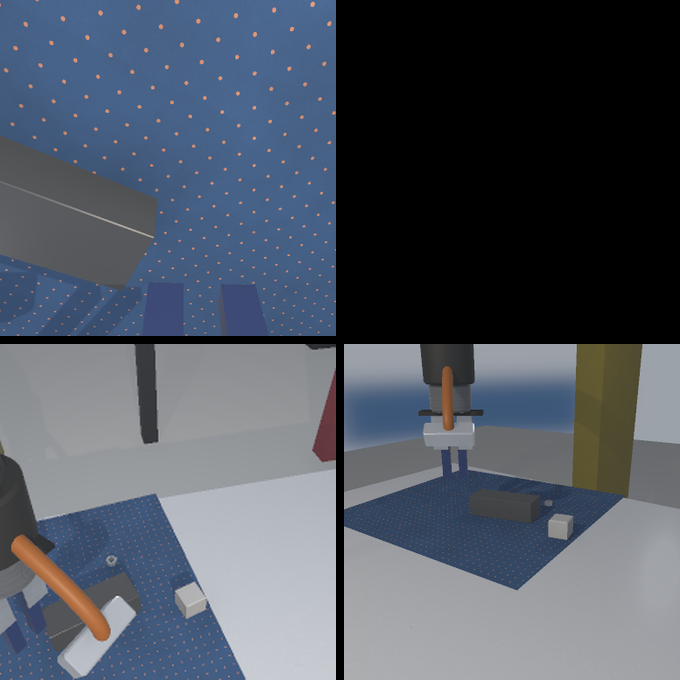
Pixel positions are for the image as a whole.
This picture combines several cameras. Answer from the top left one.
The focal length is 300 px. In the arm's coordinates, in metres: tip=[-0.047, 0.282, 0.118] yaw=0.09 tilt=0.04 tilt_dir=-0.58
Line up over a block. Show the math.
Block: at (40, 207)
Spot straight below the gripper: (191, 197)
Gap right in the picture ~ -0.068 m
Gap up in the picture ~ 0.016 m (measured parallel to the ground, though from here the point appears below the landing spot)
Picture right, in the arm's axes = (cos(yaw), sin(yaw)) = (cos(0.09), sin(0.09)) = (0.996, 0.090)
Picture up, in the arm's axes = (-sin(yaw), cos(yaw)) = (-0.090, 0.996)
Move = gap right * picture right + gap up * picture up = -0.068 * (0.996, 0.090) + 0.016 * (-0.090, 0.996) = (-0.069, 0.010) m
New position = tip + move = (-0.047, 0.282) + (-0.069, 0.010) = (-0.116, 0.292) m
Distance to move = sqrt((-0.069)**2 + 0.010**2) = 0.070 m
Lined up already (within 0.02 m)? 0.070 >= 0.02, so no
